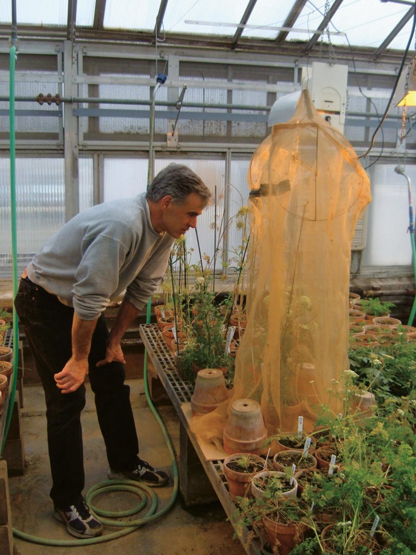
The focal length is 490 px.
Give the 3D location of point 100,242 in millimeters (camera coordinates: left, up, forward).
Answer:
(397, 131, 1829)

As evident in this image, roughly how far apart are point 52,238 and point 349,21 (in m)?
3.32

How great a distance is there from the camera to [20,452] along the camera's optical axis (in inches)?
103

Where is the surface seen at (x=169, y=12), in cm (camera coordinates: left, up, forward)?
(29, 202, 378)

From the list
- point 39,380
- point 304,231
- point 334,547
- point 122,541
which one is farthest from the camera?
point 39,380

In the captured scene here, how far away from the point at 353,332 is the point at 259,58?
2.56 meters

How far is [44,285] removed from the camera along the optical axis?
207cm

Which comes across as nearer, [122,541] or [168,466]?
[122,541]

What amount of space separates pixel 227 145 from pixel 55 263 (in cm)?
266

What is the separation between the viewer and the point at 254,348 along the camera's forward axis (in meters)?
1.96

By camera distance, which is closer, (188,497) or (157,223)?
(157,223)

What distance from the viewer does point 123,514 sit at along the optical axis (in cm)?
228

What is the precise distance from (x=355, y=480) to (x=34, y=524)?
5.35 ft

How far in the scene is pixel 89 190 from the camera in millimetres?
4176

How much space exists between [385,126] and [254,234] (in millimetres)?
3348

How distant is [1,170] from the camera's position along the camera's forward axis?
157 inches

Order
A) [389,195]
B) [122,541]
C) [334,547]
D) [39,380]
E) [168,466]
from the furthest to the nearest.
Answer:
[389,195], [39,380], [168,466], [122,541], [334,547]

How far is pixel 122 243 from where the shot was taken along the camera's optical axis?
1856mm

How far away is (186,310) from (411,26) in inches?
122

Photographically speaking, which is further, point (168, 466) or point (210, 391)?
point (168, 466)

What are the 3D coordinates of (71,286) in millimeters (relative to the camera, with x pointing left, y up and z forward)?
(561, -37, 2033)

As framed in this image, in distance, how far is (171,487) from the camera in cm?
253

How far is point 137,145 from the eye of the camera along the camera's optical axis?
4148 mm
